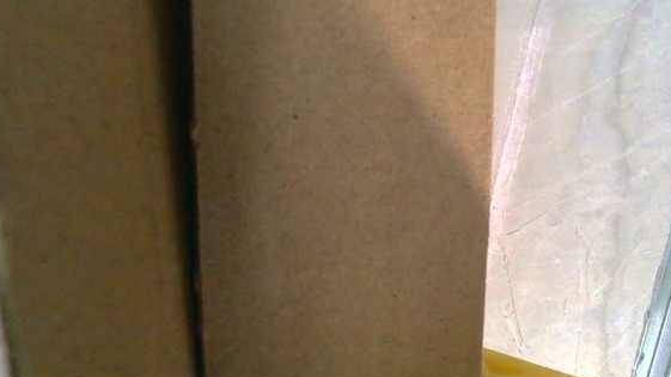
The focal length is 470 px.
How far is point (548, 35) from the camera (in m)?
0.207
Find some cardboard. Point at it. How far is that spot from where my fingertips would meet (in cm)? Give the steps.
Where the fingertips would meet: pixel (351, 370), depth ≈ 9.3 cm
Cardboard: pixel (345, 18), depth ≈ 5.4 cm
Ahead = object depth − fingertip depth = 5.4 − 9.3 = -3.9 cm
Right of the fingertips ≈ -0.1 cm
Down from the fingertips ≈ -5.5 cm
Total distance = √(ahead² + right² + down²) = √((-3.9)² + (-0.1)² + (-5.5)²) = 6.7 cm
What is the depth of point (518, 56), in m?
0.207
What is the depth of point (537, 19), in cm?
20.6
